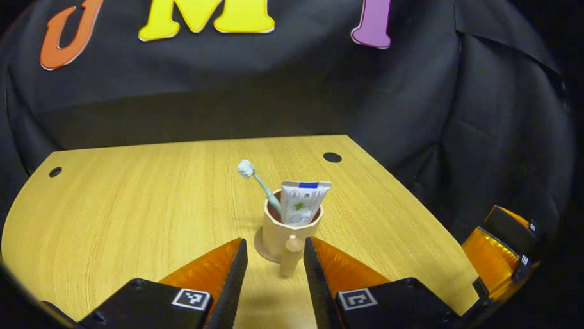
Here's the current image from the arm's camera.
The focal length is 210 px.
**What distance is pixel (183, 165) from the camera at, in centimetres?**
around 40.7 centimetres

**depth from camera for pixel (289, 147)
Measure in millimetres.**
around 509 millimetres

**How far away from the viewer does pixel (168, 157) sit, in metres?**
around 0.418 metres

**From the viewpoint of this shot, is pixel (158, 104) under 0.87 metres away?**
yep

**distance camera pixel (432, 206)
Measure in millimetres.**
around 632 millimetres

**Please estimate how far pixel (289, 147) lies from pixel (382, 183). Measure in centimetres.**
around 24.9 centimetres

